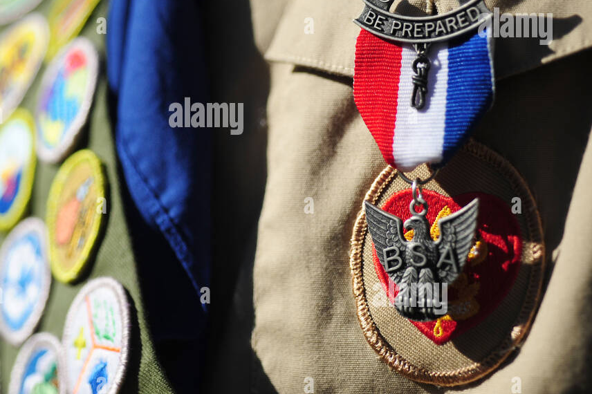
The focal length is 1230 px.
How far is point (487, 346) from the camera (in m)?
0.313
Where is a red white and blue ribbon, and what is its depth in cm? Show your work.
Position in the image: (442, 104)
Opposite edges: (359, 112), (493, 77)
Span in the image = √((493 − 359)² + (112 − 77)²) = 138 px
Physical span ≈ 3.5 cm
Distance from the camera = focal length × physical span ÷ span in the image = 1230 × 3.5 ÷ 138 = 31.2 cm
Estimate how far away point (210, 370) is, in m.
0.362
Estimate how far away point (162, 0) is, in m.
0.379
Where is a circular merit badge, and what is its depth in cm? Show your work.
Position in the image: (478, 278)
Opposite edges: (420, 381), (479, 144)
Span in the image = √((479 − 420)² + (381 − 144)²) = 244 px
Physical span ≈ 6.2 cm
Distance from the camera = focal length × physical span ÷ span in the image = 1230 × 6.2 ÷ 244 = 31.3 cm
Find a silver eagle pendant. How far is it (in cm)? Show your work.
Position in the image: (422, 254)
Opposite edges: (420, 190), (420, 319)
Span in the image = 319 − 190 = 129 px
Physical span ≈ 3.3 cm
Distance from the camera = focal length × physical span ÷ span in the image = 1230 × 3.3 ÷ 129 = 31.5 cm
